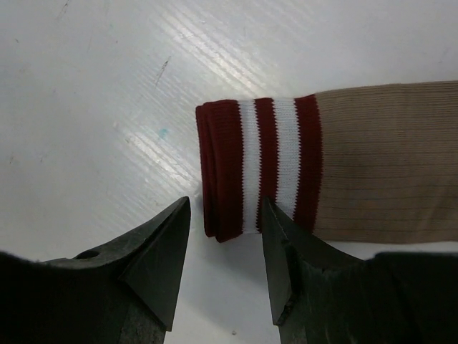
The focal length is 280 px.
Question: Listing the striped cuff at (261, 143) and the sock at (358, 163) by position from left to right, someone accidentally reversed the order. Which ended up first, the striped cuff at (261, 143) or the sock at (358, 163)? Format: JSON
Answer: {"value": "the sock"}

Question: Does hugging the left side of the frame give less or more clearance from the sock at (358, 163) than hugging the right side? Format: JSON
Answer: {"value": "more"}

